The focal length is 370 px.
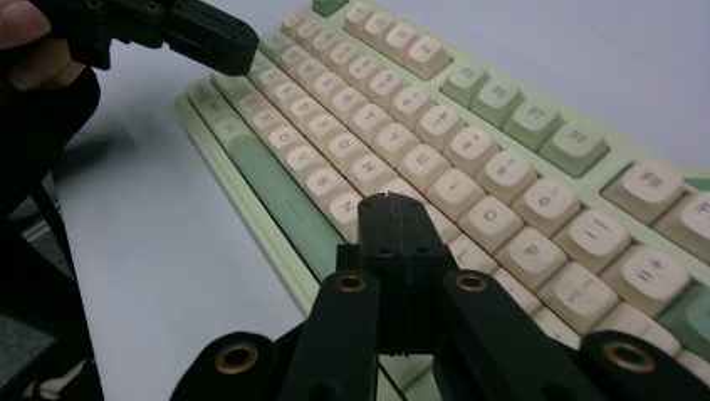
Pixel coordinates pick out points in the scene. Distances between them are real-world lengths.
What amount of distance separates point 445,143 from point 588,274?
0.074 m

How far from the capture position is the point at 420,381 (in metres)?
0.115

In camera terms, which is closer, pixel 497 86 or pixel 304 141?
pixel 497 86

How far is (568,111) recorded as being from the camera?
0.153 meters

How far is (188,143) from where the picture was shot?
9.59 inches

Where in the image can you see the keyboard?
[487,150]

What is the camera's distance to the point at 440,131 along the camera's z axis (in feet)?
0.526

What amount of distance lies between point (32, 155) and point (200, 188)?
0.345 feet

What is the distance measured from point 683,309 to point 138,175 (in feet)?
0.904

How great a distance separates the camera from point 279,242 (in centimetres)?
16.0

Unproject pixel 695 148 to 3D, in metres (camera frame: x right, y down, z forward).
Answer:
(0.157, -0.024, 0.167)

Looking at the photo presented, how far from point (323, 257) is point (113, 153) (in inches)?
7.80

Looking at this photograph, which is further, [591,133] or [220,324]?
[220,324]

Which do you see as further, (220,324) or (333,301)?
(220,324)

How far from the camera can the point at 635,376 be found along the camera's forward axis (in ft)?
0.160

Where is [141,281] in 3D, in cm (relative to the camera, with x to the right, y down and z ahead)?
(-11.3, 4.3, 19.2)

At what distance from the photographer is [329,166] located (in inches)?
6.75

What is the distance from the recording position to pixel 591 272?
122 mm
